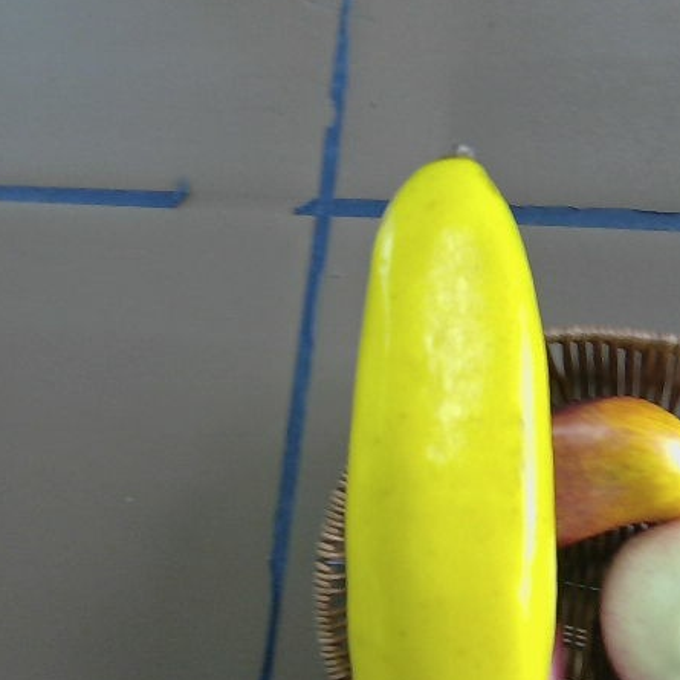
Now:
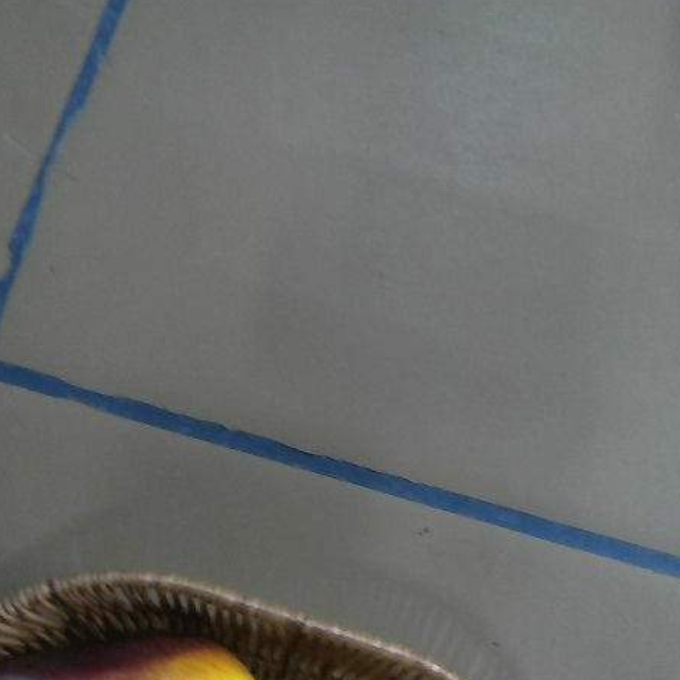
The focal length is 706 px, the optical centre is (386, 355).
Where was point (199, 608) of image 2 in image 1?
[607, 360]
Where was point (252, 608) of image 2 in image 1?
[671, 343]
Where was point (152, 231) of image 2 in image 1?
[459, 43]
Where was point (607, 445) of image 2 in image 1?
out of view
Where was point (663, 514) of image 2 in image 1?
out of view
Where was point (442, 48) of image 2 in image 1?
out of view
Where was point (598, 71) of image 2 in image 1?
out of view
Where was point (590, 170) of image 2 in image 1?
out of view
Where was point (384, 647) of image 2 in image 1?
out of view
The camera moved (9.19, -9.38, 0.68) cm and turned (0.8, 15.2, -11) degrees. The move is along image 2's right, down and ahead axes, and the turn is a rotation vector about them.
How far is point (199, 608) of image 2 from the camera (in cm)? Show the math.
Same point in image 1: (607, 360)
Lens distortion: small
With the camera's turn undone = (607, 360) rotated by (-0.8, -15.2, 11) degrees = (408, 392)
Parallax in y = 392 − 608 = -216 px
Pixels from centre = 392 − 355 = 37 px
Depth = (focal length × move down − pixels from centre × move ahead) / parallax = (706 × (-9.38) − 37 × 0.68) / (-216) = (-6622.28 − 25.16) / (-216) = -6647.44 / (-216) = 30.8 cm
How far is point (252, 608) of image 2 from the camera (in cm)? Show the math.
Same point in image 1: (671, 343)
Lens distortion: small
With the camera's turn undone = (671, 343) rotated by (-0.8, -15.2, 11) degrees = (467, 387)
Parallax in y = 387 − 608 = -221 px
Pixels from centre = 387 − 355 = 32 px
Depth = (focal length × move down − pixels from centre × move ahead) / parallax = (706 × (-9.38) − 32 × 0.68) / (-221) = (-6622.28 − 21.76) / (-221) = -6644.04 / (-221) = 30.1 cm
